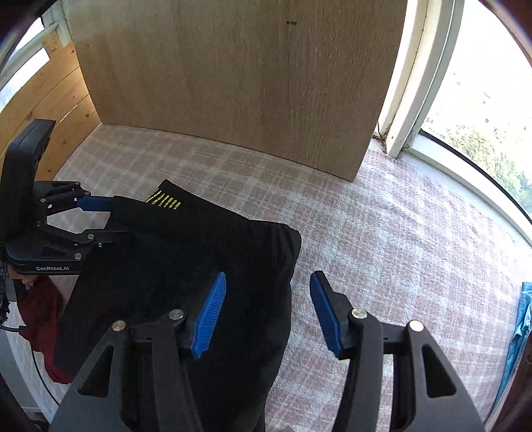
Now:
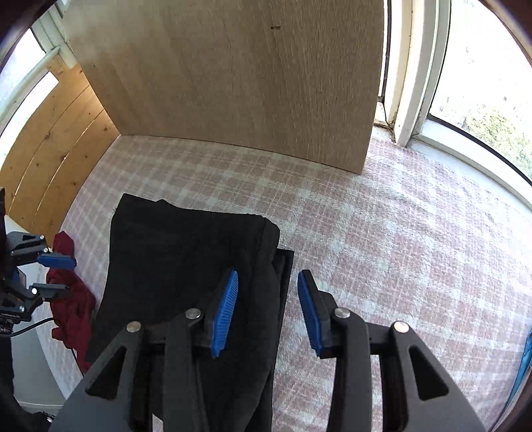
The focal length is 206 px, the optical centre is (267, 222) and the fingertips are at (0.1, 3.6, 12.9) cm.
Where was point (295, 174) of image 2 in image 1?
[285, 177]
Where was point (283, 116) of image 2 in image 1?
[281, 116]
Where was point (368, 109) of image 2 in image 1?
[372, 116]
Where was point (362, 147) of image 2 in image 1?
[359, 154]
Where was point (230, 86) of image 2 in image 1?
[230, 80]
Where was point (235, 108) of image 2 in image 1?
[231, 104]
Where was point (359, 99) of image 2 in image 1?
[364, 105]
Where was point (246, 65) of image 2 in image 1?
[252, 60]
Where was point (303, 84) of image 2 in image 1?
[309, 85]
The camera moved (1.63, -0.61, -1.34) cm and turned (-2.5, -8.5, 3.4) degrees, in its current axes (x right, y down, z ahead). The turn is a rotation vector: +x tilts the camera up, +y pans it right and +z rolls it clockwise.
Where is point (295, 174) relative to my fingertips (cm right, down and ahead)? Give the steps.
In image 1: (285, 177)
Lens distortion: small
Corrected for the turn = (285, 177) rotated by (2.5, 8.5, -3.4) degrees = (314, 164)
Disparity in x = 314 - 295 = 19 px
Pixels from centre = 314 - 267 = 47 px
Depth = (focal length * move right - pixels from centre * move ahead) / disparity = (206 * 1.63 - 47 * (-1.34)) / 19 = (335.78 - (-62.98)) / 19 = 398.76 / 19 = 21.0 cm
Right of the camera: about 2.9 cm
Down from the camera: about -5.1 cm
Offset = (right, down, depth) - fingertips = (2.9, -5.1, 21.0) - (0.1, 3.6, 12.9) = (2.8, -8.7, 8.1) cm
Would the fingertips close on that exact spot? no
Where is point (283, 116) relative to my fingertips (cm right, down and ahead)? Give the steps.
In image 1: (281, 116)
Lens distortion: large, but it has little effect on this depth
Corrected for the turn = (281, 116) rotated by (2.5, 8.5, -3.4) degrees = (306, 101)
Disparity in x = 306 - 283 = 23 px
Pixels from centre = 306 - 267 = 39 px
Depth = (focal length * move right - pixels from centre * move ahead) / disparity = (206 * 1.63 - 39 * (-1.34)) / 23 = (335.78 - (-52.26)) / 23 = 388.04 / 23 = 16.9 cm
Right of the camera: about 1.5 cm
Down from the camera: about -9.7 cm
Offset = (right, down, depth) - fingertips = (1.5, -9.7, 16.9) - (0.1, 3.6, 12.9) = (1.4, -13.3, 4.0) cm
Would the fingertips close on that exact spot? no
